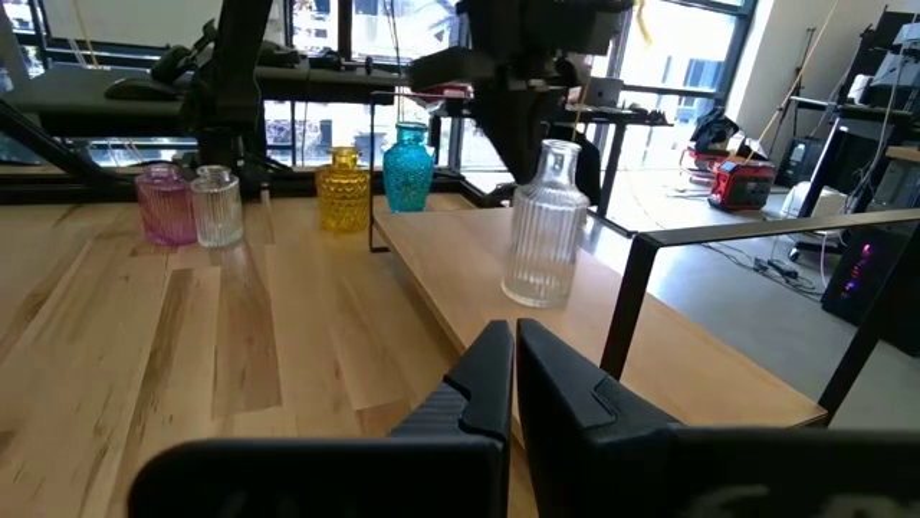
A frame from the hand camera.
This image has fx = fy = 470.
In this image, would the blue vase at (407, 158) be right or left of the pink vase at (164, 192)?
(1) right
(2) left
(1)
To put the pink vase at (164, 192) where the yellow vase at (342, 182) is, should it go right or left in the photo?
(1) right
(2) left
(1)
Is the measured width of the yellow vase at (342, 182) below 0.1 m?
(1) No
(2) Yes
(2)
